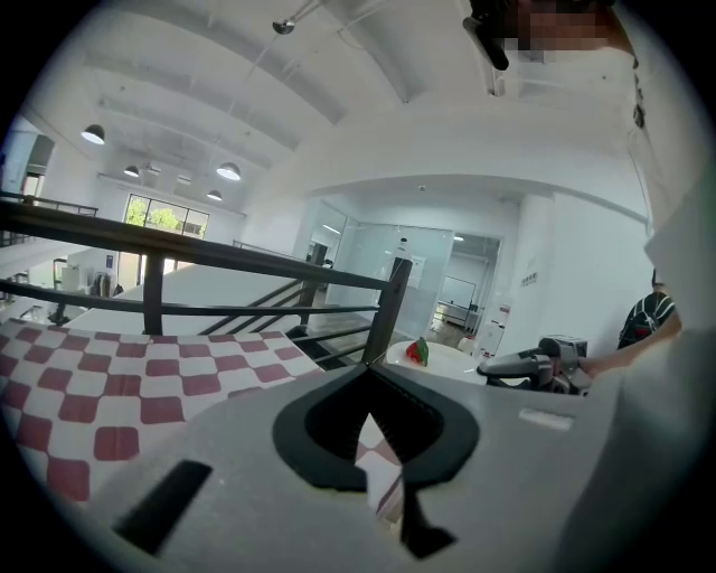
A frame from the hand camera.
Depth check: is the black railing near x=225, y=263 in front of the surface at x=356, y=322 from the camera's point of view? Don't guess: give "skip" if it isn't shown. Answer: Yes
